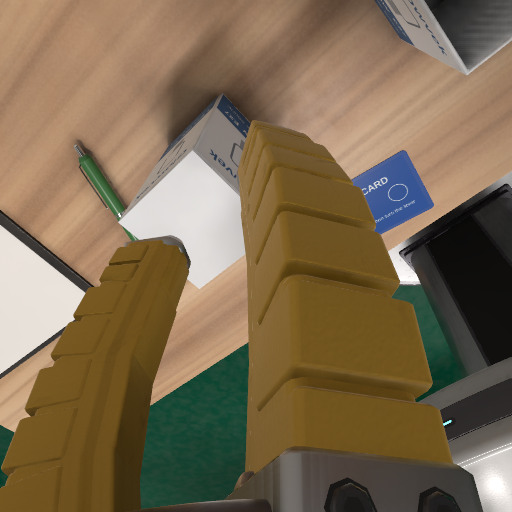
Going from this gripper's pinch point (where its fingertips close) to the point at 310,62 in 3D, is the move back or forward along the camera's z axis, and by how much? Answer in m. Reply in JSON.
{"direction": "forward", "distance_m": 0.132}

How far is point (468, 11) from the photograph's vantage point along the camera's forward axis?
210 mm

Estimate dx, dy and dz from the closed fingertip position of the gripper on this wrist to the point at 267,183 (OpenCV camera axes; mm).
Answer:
(7, -9, -61)

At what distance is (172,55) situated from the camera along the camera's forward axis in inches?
10.82

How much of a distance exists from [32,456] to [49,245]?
1.010 ft

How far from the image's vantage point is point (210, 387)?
1.809 metres

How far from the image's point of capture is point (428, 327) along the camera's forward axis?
156.4 centimetres

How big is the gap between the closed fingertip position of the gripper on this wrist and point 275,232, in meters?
0.078

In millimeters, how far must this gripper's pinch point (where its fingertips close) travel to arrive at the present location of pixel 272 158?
63

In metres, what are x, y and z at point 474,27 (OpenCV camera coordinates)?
(0.098, -0.103, 0.192)

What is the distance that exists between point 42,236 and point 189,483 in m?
2.242

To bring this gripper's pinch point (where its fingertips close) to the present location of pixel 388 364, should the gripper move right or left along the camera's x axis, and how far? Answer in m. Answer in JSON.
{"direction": "right", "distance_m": 0.020}

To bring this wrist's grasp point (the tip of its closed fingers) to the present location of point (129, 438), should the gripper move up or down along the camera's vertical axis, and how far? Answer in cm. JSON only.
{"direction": "down", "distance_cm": 4.4}

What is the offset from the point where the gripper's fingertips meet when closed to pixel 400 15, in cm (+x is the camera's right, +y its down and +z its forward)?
(7.6, -11.3, 6.8)

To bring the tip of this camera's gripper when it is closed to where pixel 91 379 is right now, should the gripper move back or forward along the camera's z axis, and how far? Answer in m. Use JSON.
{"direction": "back", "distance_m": 0.041}

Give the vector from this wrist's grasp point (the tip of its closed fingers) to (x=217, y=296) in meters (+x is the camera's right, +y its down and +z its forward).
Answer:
(-0.030, 0.041, 0.242)

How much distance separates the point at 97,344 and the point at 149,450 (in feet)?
7.354

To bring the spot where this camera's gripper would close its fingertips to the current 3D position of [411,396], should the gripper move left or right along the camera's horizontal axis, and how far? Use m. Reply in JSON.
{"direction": "right", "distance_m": 0.023}

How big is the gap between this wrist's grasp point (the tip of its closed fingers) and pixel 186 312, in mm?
267

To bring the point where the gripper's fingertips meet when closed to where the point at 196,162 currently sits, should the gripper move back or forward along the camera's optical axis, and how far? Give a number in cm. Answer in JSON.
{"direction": "forward", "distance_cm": 5.3}
